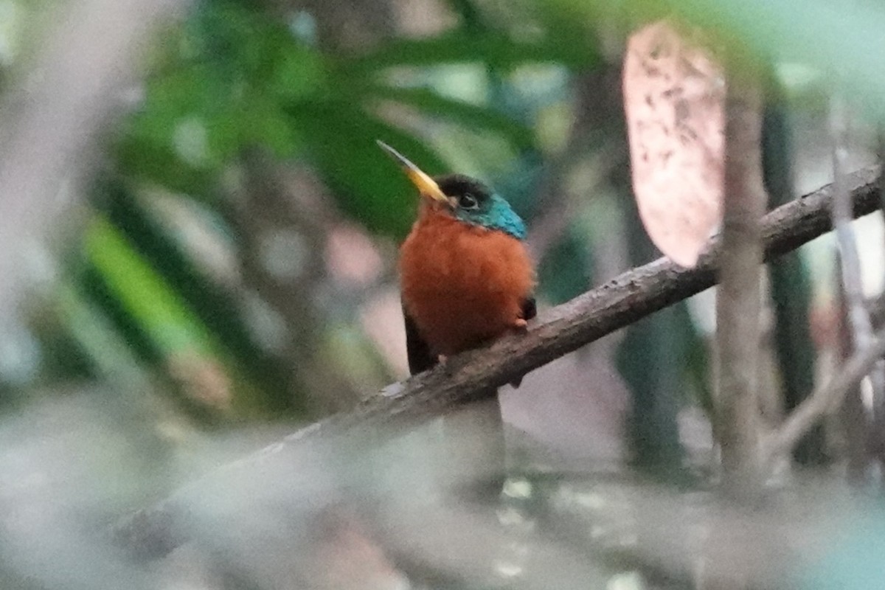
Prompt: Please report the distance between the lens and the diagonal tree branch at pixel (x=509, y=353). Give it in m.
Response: 0.615m.

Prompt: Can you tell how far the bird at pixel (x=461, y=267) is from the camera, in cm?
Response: 69.0cm.

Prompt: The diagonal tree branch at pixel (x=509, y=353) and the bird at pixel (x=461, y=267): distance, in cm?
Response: 8.5cm.

